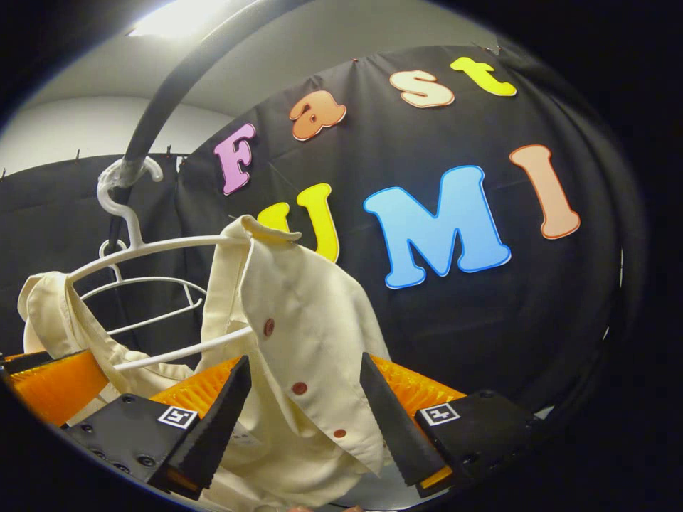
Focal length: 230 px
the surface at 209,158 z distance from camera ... 35.3 in
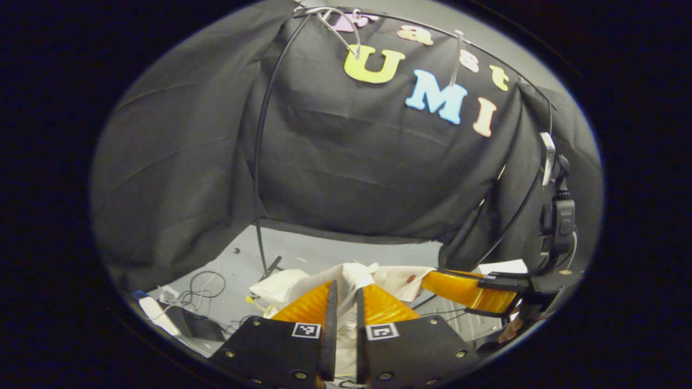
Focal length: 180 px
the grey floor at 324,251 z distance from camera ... 54.0 in
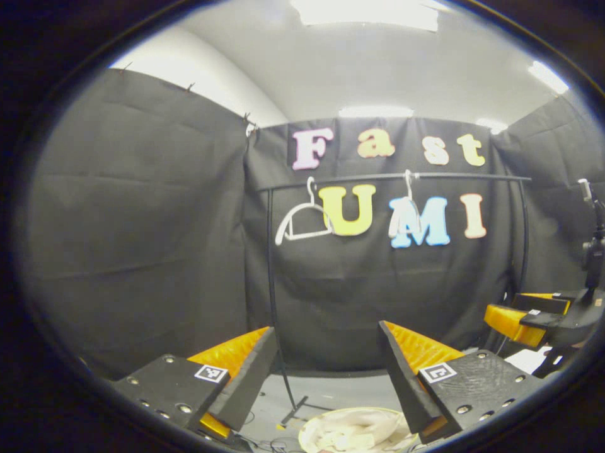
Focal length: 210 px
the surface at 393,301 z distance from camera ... 42.7 in
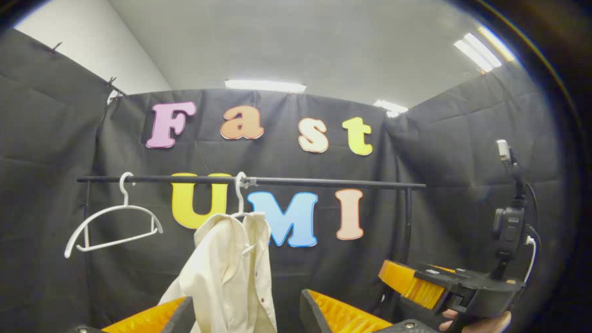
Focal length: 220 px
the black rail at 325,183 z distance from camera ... 19.9 in
